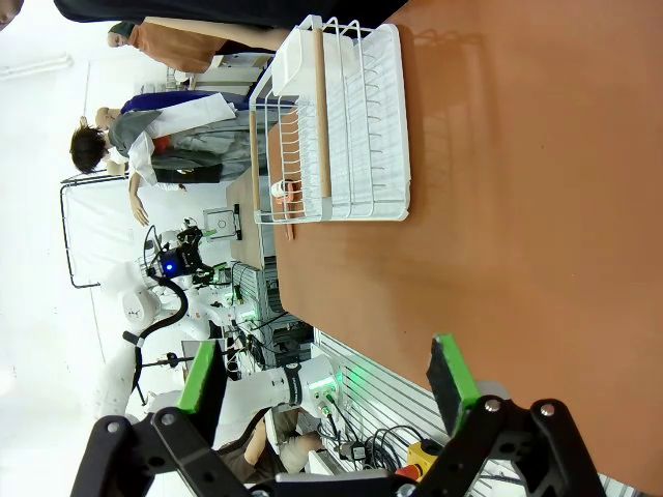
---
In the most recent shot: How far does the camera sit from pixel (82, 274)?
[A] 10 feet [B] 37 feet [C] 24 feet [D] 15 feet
A
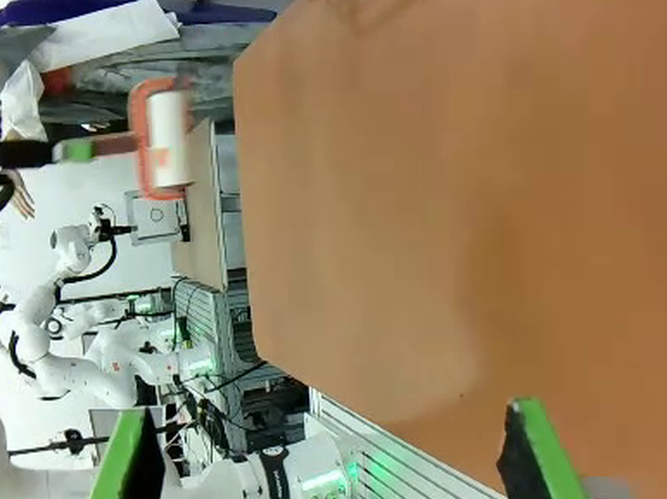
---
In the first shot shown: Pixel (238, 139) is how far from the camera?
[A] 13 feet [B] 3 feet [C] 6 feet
C
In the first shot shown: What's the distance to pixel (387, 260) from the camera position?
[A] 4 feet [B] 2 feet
B
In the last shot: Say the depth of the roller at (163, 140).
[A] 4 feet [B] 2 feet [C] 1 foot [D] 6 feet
B
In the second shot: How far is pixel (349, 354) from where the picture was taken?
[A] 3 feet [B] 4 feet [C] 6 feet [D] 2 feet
A
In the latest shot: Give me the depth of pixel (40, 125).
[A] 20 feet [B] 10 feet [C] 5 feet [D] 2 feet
C
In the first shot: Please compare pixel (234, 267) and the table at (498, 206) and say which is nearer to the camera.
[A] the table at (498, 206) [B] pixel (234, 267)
A
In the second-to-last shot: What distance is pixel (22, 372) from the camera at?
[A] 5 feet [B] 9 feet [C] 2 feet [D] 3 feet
B
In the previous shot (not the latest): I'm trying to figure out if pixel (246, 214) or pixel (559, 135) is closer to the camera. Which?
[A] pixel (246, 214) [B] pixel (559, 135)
B
